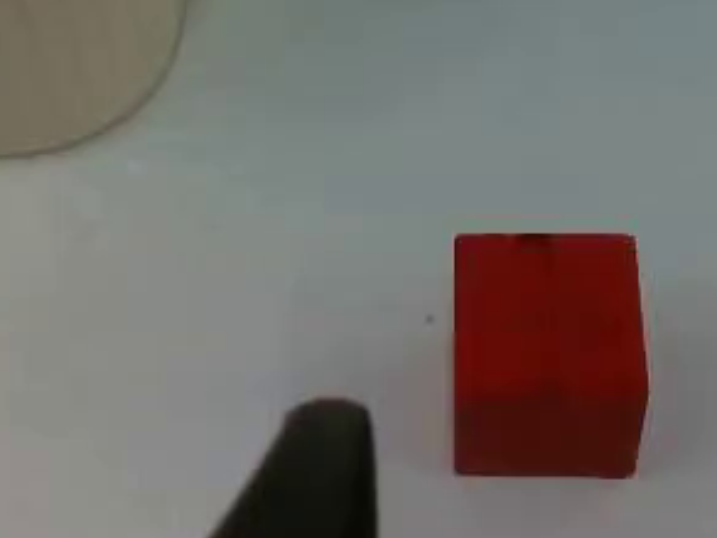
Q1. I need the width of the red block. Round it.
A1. 0.05 metres.

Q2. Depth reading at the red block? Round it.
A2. 0.38 metres.

